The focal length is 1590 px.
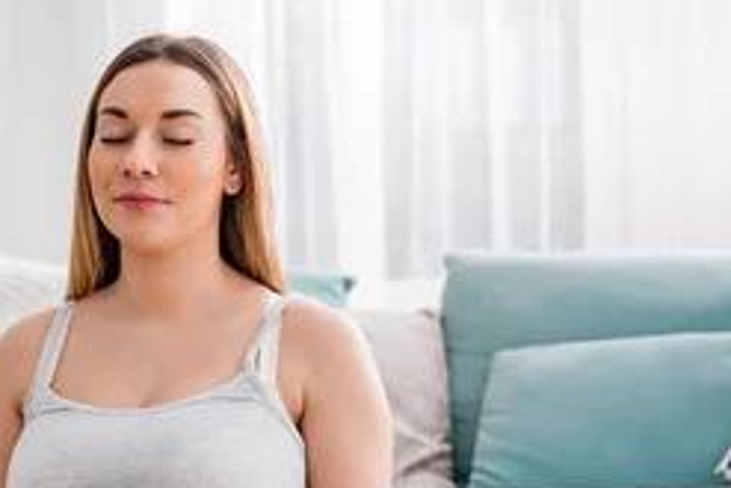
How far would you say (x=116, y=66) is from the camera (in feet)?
5.23

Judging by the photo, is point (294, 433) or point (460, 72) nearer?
point (294, 433)

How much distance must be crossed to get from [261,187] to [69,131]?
2350mm

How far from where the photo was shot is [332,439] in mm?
1496

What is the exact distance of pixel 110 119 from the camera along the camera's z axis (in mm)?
1556

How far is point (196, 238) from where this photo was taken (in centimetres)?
158

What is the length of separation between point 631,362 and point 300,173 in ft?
4.08

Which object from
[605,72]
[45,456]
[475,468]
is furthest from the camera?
[605,72]

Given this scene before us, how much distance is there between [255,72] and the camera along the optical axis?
144 inches

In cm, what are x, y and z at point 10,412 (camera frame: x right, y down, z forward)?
(-37, 17, 161)

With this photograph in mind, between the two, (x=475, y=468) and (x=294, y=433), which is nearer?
(x=294, y=433)

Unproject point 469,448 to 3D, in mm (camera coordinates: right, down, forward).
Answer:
(174, 346, 2705)

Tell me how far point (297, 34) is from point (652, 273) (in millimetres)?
1231

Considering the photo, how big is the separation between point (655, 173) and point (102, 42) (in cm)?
136

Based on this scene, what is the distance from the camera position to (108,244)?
1.68 metres

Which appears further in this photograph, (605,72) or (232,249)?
(605,72)

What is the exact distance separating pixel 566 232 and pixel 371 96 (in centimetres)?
53

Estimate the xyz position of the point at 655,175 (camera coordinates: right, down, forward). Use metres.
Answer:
(0.59, -0.14, 3.36)

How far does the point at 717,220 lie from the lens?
3.32m

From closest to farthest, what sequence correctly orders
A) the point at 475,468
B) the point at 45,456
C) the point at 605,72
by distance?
the point at 45,456, the point at 475,468, the point at 605,72

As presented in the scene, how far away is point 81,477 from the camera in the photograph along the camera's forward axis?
1445mm

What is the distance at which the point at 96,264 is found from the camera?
1677 millimetres

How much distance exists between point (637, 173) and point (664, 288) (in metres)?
0.68
